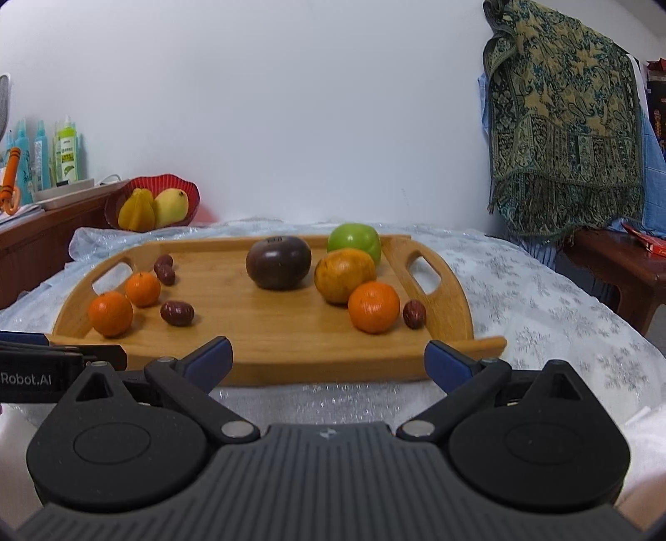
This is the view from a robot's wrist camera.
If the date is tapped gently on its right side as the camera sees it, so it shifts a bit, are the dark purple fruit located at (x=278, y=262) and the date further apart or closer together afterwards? closer together
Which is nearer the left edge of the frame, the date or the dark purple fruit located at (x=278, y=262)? the dark purple fruit
